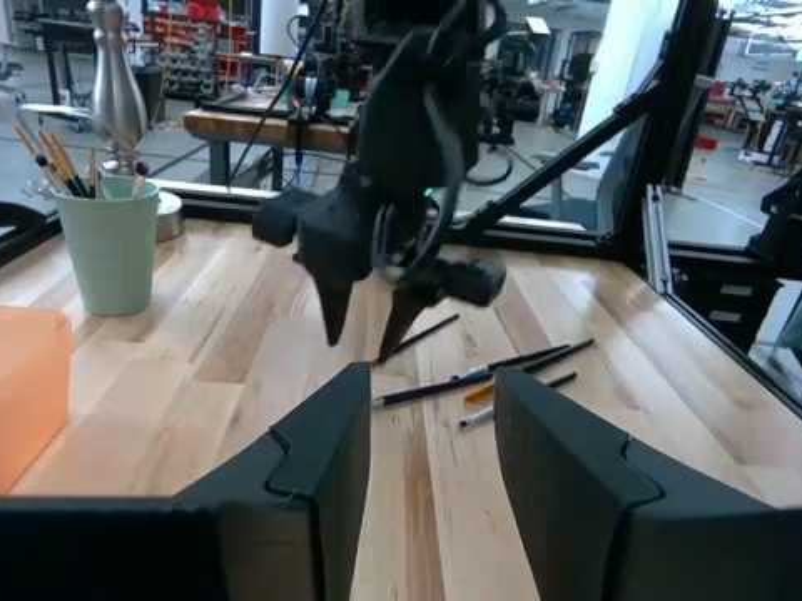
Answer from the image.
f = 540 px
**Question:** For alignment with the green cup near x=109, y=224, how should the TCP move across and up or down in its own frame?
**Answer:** It's 23.7 cm left and 3.0 cm down in the gripper's frame.

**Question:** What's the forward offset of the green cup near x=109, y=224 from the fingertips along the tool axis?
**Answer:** Roughly 33.4 cm.

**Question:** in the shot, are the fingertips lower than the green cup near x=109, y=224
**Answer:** Yes.

